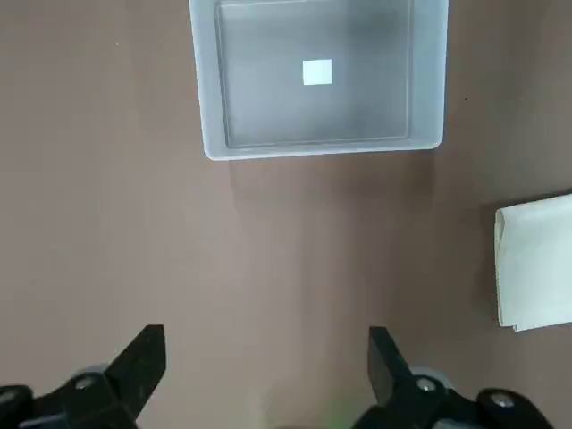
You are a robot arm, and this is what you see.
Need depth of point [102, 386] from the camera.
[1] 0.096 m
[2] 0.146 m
1
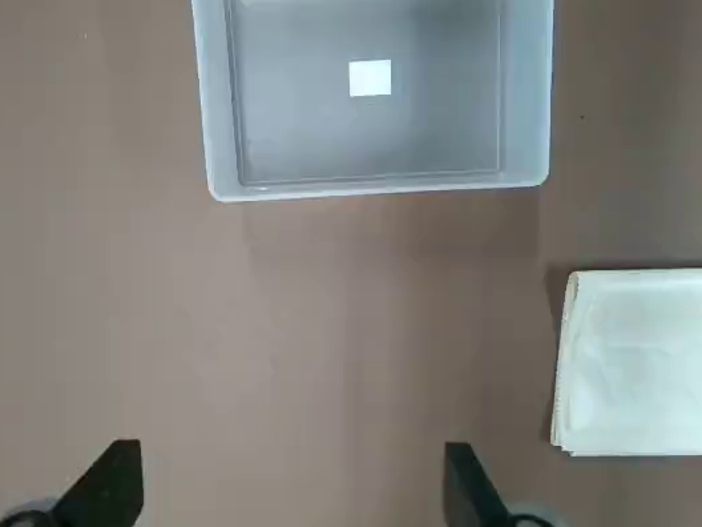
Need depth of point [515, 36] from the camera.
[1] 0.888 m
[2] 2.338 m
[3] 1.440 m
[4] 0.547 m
4
